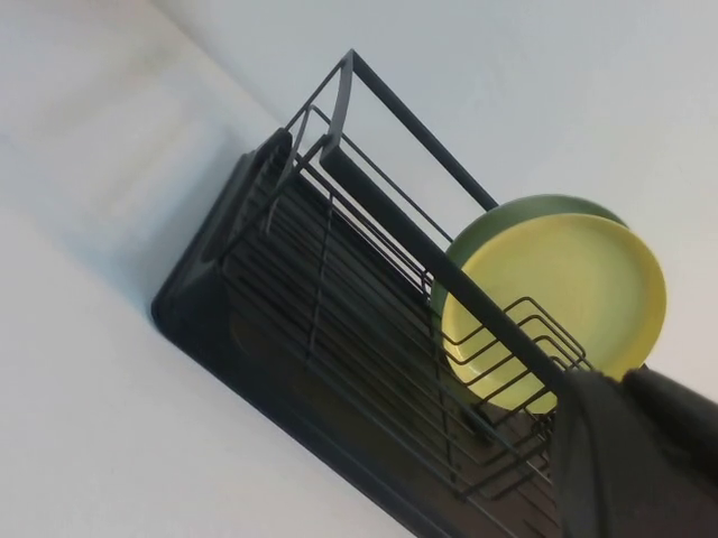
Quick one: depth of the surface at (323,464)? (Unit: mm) 361
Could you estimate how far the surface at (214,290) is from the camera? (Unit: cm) 34.6
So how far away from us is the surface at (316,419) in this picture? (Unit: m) 0.355
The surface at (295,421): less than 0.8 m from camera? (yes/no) Yes
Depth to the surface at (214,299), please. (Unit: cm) 34.6
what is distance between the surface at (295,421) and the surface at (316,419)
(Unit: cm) 1.1
